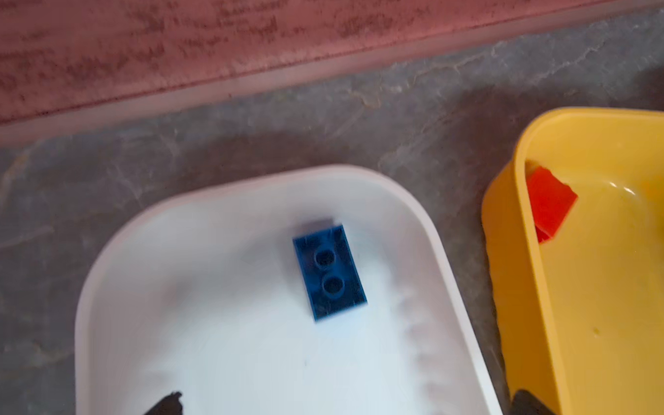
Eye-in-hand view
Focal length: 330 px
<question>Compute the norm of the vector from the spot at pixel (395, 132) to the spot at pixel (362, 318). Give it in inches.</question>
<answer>Straight-line distance, the spot at pixel (395, 132) to the spot at pixel (362, 318): 5.3 inches.</answer>
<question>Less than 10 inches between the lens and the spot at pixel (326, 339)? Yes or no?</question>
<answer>yes</answer>
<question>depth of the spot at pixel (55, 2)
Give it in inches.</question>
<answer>In this image, the depth of the spot at pixel (55, 2) is roughly 7.8 inches.</answer>
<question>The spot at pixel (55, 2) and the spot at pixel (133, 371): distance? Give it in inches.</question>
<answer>The spot at pixel (133, 371) lies at a distance from the spot at pixel (55, 2) of about 7.7 inches.</answer>
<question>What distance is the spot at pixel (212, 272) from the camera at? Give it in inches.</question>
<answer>The depth of the spot at pixel (212, 272) is 8.1 inches.</answer>
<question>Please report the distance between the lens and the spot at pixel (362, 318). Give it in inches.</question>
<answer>Looking through the camera, the spot at pixel (362, 318) is about 8.1 inches away.</answer>
